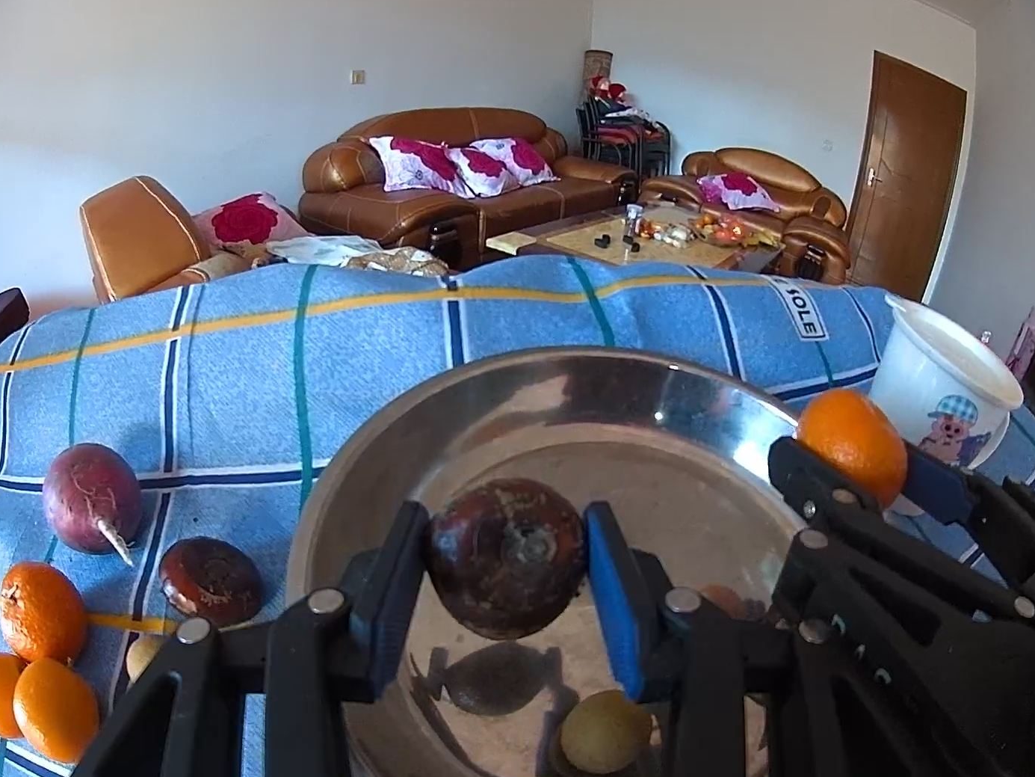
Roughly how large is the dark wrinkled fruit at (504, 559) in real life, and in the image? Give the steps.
Physical span ≈ 3.9 cm
Opposite edges: (438, 593), (580, 522)
Span in the image = √((580 − 438)² + (593 − 522)²) = 159 px
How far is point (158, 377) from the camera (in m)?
0.194
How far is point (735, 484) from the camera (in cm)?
20.2
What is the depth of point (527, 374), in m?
0.215
